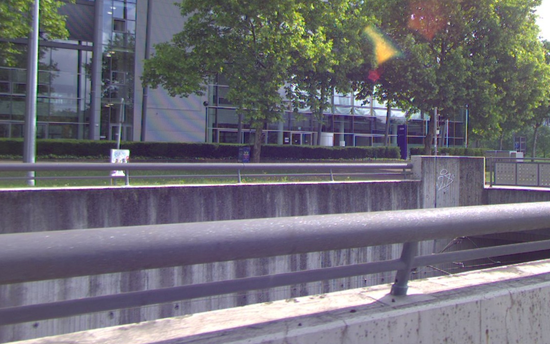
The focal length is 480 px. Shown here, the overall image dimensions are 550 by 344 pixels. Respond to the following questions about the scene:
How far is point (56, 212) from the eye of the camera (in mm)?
8640

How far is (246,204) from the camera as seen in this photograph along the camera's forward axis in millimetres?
10232

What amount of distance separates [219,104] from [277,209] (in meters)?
39.0

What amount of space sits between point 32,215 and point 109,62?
96.8ft

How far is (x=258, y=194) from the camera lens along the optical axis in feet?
33.9

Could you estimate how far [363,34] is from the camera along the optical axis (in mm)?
23780

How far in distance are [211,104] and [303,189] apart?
3460cm

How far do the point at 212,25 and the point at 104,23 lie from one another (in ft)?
71.4

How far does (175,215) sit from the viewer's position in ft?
31.5

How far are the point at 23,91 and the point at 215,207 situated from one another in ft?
116

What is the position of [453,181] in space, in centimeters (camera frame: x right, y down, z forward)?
(485, 25, 1282)

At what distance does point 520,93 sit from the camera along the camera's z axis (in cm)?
2835

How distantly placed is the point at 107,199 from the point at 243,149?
977 inches

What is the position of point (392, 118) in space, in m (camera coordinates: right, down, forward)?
(11.84, -5.21, 47.79)

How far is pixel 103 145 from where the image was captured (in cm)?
2988

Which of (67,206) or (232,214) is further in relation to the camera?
(232,214)

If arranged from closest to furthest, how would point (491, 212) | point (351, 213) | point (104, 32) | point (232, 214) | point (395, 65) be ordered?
1. point (232, 214)
2. point (351, 213)
3. point (491, 212)
4. point (395, 65)
5. point (104, 32)

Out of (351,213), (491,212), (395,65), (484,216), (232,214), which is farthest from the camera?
(395,65)

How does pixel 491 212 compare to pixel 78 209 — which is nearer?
pixel 78 209

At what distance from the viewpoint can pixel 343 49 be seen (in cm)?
2655

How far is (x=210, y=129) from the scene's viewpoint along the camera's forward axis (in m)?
44.4

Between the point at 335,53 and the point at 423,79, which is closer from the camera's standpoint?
the point at 335,53

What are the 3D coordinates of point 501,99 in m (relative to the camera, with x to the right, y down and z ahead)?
(13.22, -4.06, 27.05)
